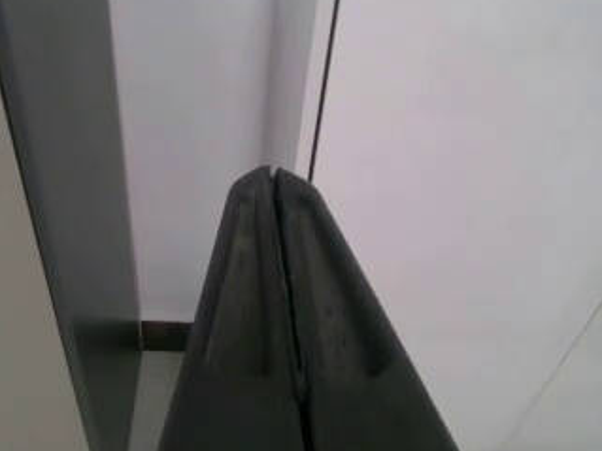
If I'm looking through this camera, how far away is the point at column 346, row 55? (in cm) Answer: About 31.5 cm from the camera.
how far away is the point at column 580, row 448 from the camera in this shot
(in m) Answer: Its depth is about 0.627 m.
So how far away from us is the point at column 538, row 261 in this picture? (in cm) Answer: The camera is 42.7 cm from the point at column 538, row 261.
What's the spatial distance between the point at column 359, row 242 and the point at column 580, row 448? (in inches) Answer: Roughly 14.8 in in a straight line.
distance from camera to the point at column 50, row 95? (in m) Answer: I'd say 0.387 m.
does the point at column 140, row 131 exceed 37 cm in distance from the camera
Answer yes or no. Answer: yes
